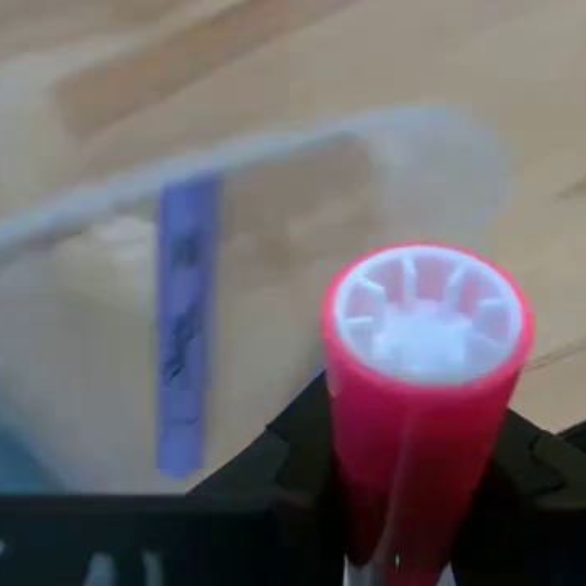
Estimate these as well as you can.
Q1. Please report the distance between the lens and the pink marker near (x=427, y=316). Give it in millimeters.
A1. The pink marker near (x=427, y=316) sits about 52 mm away.

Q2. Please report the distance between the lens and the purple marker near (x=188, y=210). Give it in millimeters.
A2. The purple marker near (x=188, y=210) sits about 183 mm away.

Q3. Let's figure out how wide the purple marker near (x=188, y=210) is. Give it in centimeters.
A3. Just about 2.0 cm.

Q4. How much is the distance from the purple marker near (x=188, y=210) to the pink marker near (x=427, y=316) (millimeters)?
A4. I get 149 mm.

